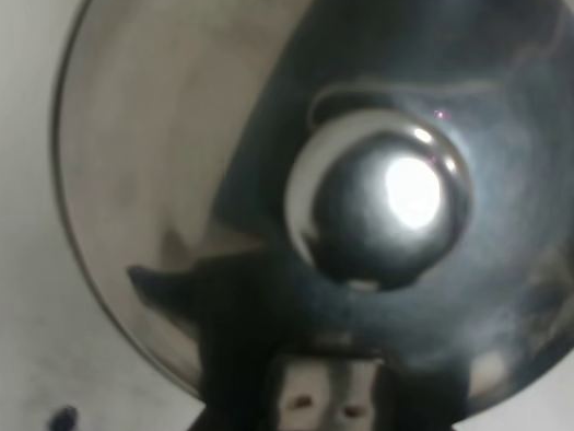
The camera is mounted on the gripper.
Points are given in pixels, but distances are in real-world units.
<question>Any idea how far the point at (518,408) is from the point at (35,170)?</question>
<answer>160mm.</answer>
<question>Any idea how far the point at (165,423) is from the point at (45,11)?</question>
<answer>135mm.</answer>
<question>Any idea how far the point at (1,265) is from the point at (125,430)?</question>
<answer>63mm.</answer>
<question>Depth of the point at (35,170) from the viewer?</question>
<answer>211mm.</answer>
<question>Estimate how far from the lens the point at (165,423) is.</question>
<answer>196mm.</answer>
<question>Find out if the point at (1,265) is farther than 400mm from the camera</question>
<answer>No.</answer>
